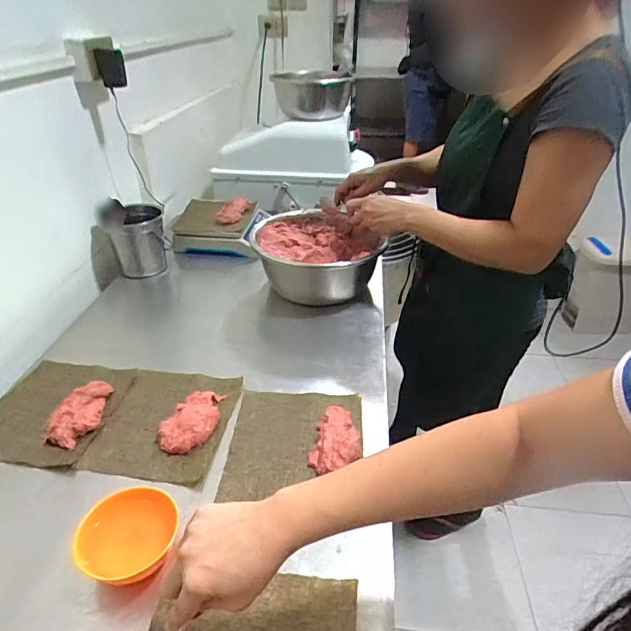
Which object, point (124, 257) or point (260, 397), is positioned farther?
point (124, 257)

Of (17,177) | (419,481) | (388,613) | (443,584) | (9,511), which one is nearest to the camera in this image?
(419,481)

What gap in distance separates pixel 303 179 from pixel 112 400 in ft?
3.269

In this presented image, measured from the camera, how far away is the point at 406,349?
126.1cm

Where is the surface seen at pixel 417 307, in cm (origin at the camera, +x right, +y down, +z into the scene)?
(25.3, -2.1, 112.9)

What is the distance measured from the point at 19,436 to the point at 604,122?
958 mm

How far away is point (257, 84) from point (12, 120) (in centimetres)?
158.1

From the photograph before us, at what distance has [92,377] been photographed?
0.756 meters

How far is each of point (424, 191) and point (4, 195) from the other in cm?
86.6

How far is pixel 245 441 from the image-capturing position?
0.652m

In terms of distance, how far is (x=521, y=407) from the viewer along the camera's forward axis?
0.354 meters

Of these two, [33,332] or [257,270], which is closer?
[33,332]

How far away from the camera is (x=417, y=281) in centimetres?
104.7

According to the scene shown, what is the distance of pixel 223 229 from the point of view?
1.156 metres

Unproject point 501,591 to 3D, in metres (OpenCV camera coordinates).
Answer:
(0.499, 0.738, 1.222)

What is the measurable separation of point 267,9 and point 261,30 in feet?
0.287

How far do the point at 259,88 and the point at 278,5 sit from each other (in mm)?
389

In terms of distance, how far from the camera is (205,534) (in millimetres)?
372

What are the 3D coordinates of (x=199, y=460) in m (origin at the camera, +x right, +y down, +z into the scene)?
(-0.157, 0.196, 0.617)

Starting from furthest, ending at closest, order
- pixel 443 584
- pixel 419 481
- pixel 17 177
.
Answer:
pixel 443 584, pixel 17 177, pixel 419 481

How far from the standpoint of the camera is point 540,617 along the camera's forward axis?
1184mm

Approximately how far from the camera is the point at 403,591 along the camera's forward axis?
4.000ft
